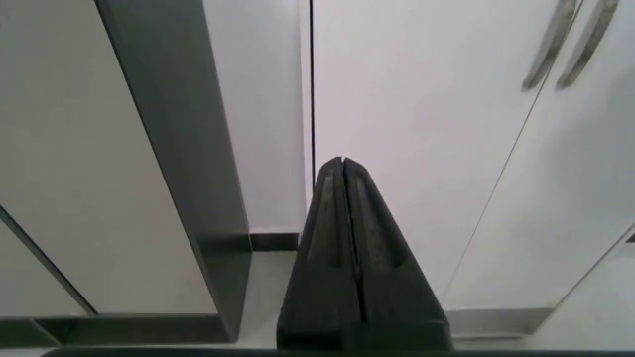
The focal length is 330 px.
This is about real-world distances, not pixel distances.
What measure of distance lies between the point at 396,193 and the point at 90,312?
57.2cm

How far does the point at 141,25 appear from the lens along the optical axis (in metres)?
0.307

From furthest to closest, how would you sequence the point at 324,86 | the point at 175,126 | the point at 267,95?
the point at 267,95, the point at 175,126, the point at 324,86

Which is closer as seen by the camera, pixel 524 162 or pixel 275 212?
pixel 524 162

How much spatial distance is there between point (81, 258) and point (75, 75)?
29.6 centimetres

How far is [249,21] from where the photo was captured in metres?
0.492

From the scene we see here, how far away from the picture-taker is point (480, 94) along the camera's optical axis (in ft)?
1.010

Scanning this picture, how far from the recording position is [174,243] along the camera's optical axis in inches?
17.69

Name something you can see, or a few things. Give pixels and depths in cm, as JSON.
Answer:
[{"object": "pale floor", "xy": [265, 297], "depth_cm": 74.3}]

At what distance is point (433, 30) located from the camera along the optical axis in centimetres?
26.7

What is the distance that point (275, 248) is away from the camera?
0.834 meters

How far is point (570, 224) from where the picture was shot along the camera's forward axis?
0.444 metres

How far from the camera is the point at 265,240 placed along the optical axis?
0.814 m

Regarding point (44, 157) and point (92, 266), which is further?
point (92, 266)

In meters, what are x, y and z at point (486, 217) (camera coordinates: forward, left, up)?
(0.426, -0.224, -0.047)

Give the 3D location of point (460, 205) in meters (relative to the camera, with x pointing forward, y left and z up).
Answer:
(0.408, -0.182, -0.030)

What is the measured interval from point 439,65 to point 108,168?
1.184 feet

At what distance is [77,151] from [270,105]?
1.029 ft
